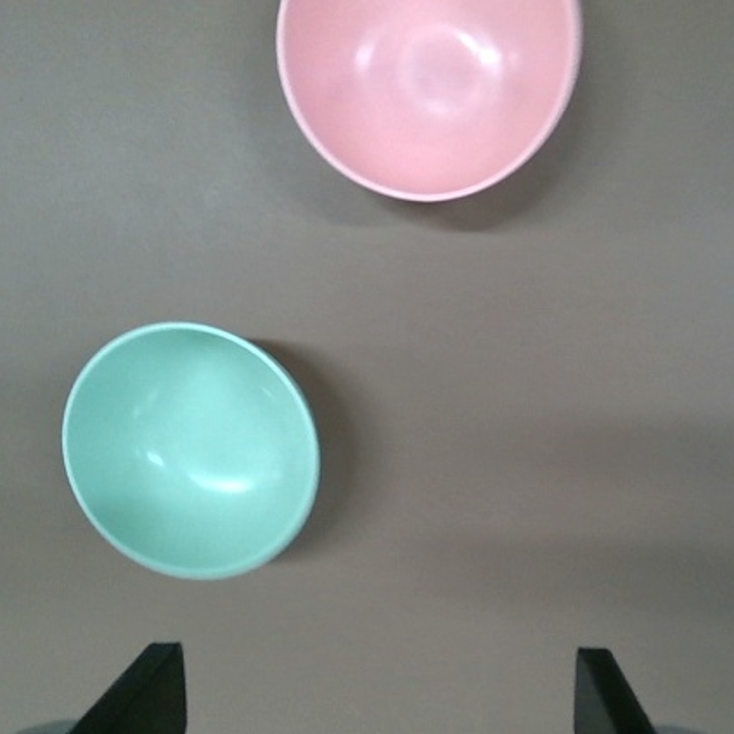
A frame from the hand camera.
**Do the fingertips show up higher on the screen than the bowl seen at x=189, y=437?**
no

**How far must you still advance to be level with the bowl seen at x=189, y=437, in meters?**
0.236

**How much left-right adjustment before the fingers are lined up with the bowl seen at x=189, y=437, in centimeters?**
left 12.9

